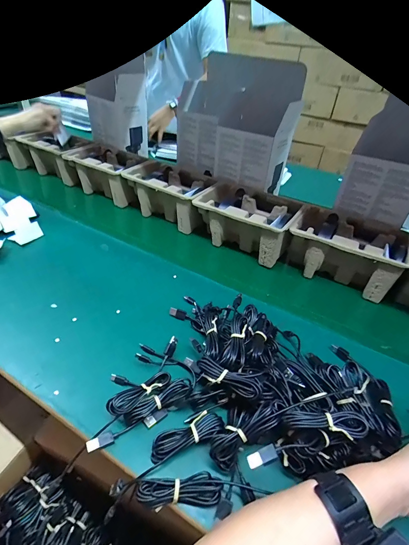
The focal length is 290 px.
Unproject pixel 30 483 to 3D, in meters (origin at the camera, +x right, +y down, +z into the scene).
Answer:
(-0.333, 0.405, 0.560)

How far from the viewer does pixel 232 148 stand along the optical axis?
2.350ft

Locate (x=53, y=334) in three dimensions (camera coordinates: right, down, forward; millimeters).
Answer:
(-247, 101, 479)

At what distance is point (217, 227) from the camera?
26.73 inches

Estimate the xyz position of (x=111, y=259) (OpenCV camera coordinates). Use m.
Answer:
(-0.204, -0.029, 0.642)

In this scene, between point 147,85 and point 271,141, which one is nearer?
point 271,141

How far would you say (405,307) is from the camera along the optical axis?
578 millimetres

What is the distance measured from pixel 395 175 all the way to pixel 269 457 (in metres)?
0.549

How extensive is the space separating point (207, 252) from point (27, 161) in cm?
72.1

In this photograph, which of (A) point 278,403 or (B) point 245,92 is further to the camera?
(B) point 245,92

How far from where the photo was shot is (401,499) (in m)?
0.274

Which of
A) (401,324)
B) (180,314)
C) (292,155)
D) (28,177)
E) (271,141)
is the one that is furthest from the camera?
(292,155)

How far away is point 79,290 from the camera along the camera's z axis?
1.832ft

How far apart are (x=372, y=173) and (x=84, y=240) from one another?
64.5 centimetres

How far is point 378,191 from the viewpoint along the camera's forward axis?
60.6 centimetres

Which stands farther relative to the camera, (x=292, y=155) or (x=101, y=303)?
(x=292, y=155)

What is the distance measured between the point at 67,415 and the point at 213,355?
0.207 metres

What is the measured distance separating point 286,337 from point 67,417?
34.2cm

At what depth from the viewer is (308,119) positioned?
1.894m

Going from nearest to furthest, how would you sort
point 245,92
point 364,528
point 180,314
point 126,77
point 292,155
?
1. point 364,528
2. point 180,314
3. point 245,92
4. point 126,77
5. point 292,155

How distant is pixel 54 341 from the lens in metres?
0.469

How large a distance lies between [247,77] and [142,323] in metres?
0.649

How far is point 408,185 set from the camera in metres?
0.588
